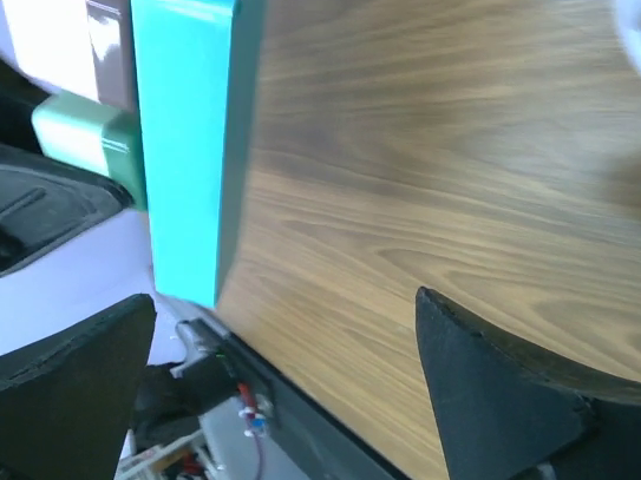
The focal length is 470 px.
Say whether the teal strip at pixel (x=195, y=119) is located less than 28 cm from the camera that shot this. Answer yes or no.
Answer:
yes
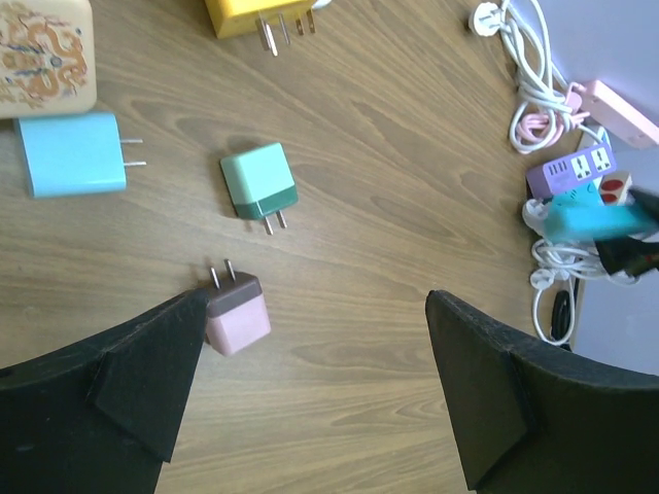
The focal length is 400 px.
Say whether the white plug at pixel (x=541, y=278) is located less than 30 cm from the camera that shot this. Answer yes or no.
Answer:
no
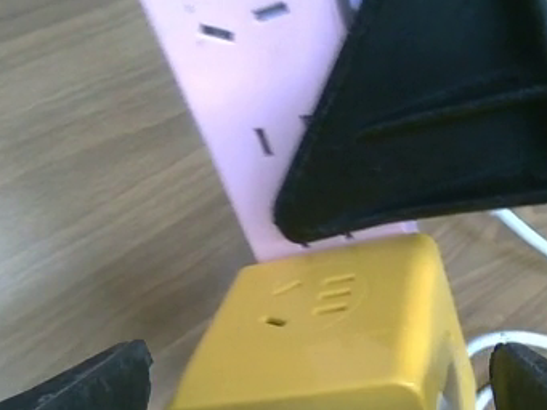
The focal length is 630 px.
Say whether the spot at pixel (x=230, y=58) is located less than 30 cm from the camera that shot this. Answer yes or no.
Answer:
yes
